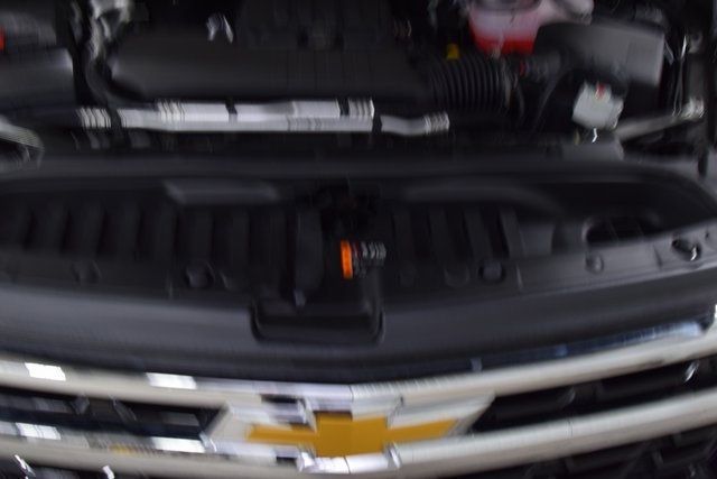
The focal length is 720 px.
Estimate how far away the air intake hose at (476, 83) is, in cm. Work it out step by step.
Edges: (425, 79), (516, 83)
Physical size ≈ 14.8 cm
Size in the image = √((516 - 425)² + (83 - 79)²) = 91 px
Depth = focal length · physical size / size in the image = 720 · 14.8 / 91 = 117.1 cm
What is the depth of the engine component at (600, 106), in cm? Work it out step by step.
Edges: (572, 106), (623, 106)
Physical size ≈ 8.0 cm
Size in the image = 623 - 572 = 51 px
Depth = focal length · physical size / size in the image = 720 · 8.0 / 51 = 112.9 cm
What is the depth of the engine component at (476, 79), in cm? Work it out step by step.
Edges: (426, 80), (517, 82)
Physical size ≈ 14.8 cm
Size in the image = √((517 - 426)² + (82 - 80)²) = 91 px
Depth = focal length · physical size / size in the image = 720 · 14.8 / 91 = 117.1 cm
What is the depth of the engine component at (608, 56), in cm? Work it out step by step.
Edges: (534, 50), (665, 50)
Physical size ≈ 22.8 cm
Size in the image = 665 - 534 = 131 px
Depth = focal length · physical size / size in the image = 720 · 22.8 / 131 = 125.3 cm
